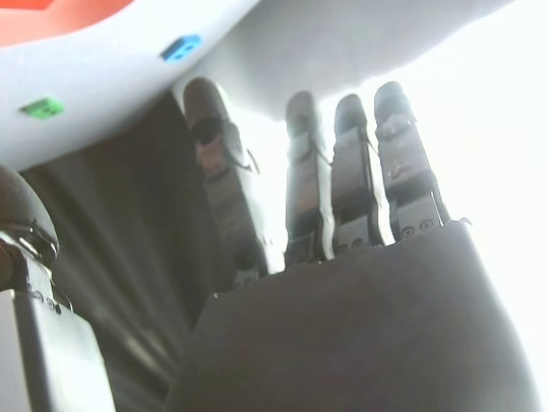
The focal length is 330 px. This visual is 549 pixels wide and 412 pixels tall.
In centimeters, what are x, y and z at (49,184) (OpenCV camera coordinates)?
(-43.9, -4.1, 67.6)

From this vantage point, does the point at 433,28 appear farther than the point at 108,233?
No

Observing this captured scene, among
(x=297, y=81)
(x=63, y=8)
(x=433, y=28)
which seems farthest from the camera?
(x=297, y=81)

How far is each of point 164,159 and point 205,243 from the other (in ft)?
0.712

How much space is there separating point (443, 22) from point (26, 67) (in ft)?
1.074

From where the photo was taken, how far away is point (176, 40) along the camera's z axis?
13.59 inches

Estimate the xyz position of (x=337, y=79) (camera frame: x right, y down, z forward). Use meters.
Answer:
(0.067, -0.136, 0.360)

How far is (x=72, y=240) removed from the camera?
27.26 inches

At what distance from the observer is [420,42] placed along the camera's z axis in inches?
11.38

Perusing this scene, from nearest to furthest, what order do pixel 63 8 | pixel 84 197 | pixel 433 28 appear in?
pixel 63 8 < pixel 433 28 < pixel 84 197

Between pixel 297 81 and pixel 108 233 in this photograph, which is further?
pixel 108 233

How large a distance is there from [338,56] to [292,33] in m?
0.057

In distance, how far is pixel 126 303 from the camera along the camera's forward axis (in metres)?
0.736

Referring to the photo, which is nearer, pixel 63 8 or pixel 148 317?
pixel 63 8

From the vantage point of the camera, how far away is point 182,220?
794mm

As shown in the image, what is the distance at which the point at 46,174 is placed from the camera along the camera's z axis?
2.212ft

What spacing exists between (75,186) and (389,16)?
66.2cm

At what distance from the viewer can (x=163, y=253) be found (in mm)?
786

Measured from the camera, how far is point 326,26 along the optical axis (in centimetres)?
33.0

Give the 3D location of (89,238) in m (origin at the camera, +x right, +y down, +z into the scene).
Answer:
(-0.379, 0.067, 0.709)

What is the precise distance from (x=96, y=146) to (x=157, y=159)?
123 millimetres

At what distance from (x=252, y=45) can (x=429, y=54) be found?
201mm

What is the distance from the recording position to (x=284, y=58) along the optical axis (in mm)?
385
